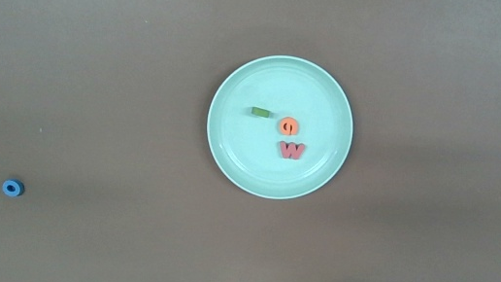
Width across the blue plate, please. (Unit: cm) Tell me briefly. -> Maybe 19.8 cm.
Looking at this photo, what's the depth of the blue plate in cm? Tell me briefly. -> Around 51.4 cm.
